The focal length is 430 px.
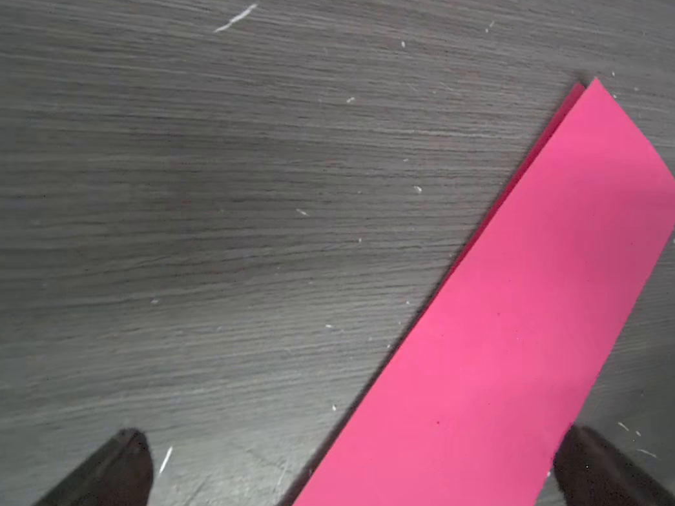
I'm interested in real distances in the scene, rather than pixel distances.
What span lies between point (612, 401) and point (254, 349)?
8.35 inches

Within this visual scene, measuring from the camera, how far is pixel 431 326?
0.709ft

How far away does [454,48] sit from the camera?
0.22 m

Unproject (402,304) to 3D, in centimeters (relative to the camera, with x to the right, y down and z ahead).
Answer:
(3.2, 2.2, 21.1)

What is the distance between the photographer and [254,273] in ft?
0.61

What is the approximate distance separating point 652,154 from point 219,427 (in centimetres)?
29.7

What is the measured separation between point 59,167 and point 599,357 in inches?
11.22

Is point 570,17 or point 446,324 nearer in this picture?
point 446,324

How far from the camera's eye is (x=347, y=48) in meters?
0.20

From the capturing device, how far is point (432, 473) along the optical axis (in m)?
0.21

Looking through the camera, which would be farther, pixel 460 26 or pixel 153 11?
pixel 460 26

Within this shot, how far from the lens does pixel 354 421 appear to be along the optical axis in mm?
202

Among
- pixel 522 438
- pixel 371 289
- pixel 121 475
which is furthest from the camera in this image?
pixel 522 438

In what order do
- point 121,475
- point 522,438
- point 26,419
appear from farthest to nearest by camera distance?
point 522,438, point 26,419, point 121,475

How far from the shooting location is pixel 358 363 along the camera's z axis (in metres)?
0.20

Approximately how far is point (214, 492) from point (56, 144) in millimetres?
140

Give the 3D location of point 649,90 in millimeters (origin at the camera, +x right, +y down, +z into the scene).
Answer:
(209, -102, 277)

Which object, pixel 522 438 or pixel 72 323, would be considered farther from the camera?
pixel 522 438

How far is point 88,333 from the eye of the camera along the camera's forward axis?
16.6cm

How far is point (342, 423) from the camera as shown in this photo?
0.20 m

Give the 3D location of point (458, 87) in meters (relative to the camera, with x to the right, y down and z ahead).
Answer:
(0.065, -0.083, 0.224)

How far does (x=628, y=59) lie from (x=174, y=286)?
30.3 centimetres

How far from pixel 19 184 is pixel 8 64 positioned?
42mm
